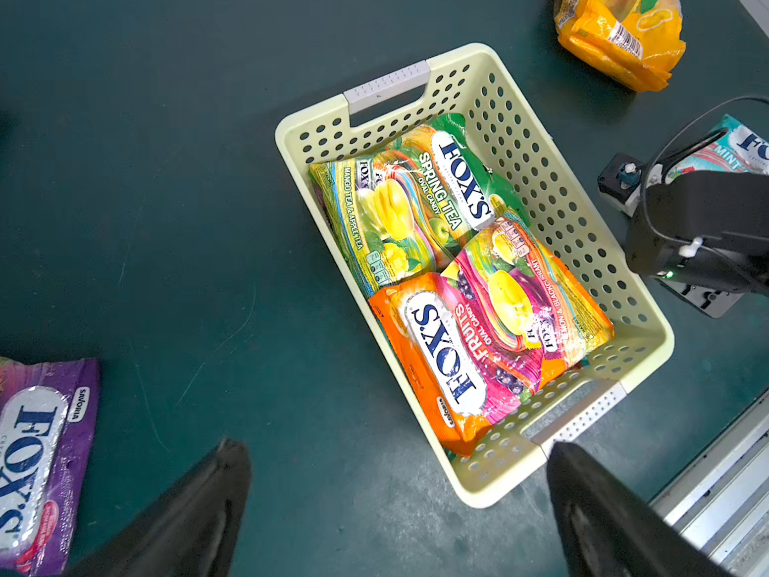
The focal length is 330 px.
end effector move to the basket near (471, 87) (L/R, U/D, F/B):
7.1 centimeters right, 9.3 centimeters up, 30.6 centimeters forward
